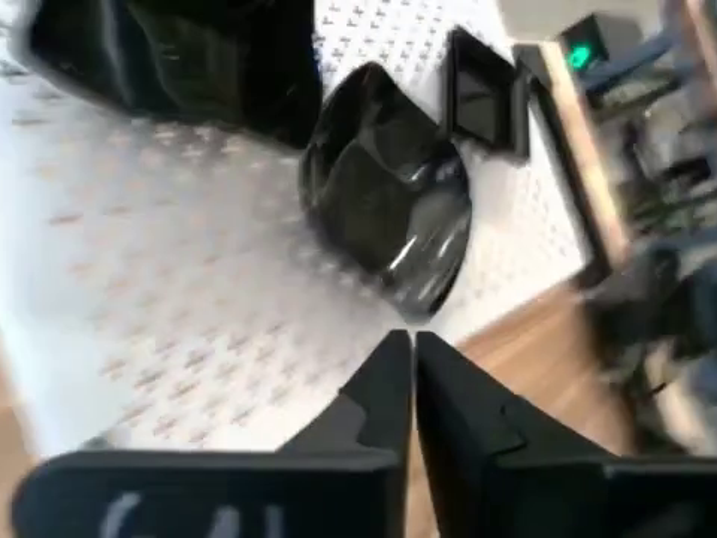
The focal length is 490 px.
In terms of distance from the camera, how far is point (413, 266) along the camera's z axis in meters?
0.189

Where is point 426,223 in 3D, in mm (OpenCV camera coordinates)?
(29, -19, 202)

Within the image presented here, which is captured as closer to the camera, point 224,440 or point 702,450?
point 224,440

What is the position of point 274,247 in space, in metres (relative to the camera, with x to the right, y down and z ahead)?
(-0.031, -0.008, 0.181)

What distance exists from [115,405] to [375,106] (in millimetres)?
141

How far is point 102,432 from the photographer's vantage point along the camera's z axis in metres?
0.138

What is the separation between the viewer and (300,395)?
0.578 ft

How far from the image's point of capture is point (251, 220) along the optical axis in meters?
0.178

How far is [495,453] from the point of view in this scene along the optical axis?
2.27 inches

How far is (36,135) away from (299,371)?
111mm

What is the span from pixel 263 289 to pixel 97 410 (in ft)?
0.209

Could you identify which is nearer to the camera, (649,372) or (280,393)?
(280,393)

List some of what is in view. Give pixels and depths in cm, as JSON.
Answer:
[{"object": "large black dish", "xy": [178, 60], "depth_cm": 14.1}]

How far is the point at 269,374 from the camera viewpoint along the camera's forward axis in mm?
170

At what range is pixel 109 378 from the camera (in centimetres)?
14.2

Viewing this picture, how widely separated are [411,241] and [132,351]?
10.7 cm

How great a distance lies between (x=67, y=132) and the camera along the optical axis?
14.8 cm

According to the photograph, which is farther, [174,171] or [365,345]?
[365,345]
